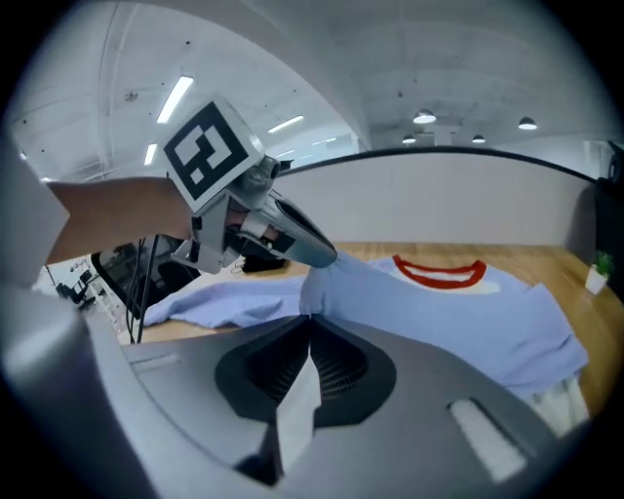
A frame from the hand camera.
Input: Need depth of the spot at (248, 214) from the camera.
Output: Roughly 109 millimeters
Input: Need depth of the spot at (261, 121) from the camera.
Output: Roughly 3797 millimeters
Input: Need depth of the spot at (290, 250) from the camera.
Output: Roughly 131 millimeters
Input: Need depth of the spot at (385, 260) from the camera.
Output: Roughly 294 millimeters
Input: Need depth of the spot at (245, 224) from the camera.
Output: Roughly 115 millimeters
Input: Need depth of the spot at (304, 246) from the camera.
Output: Roughly 135 millimeters
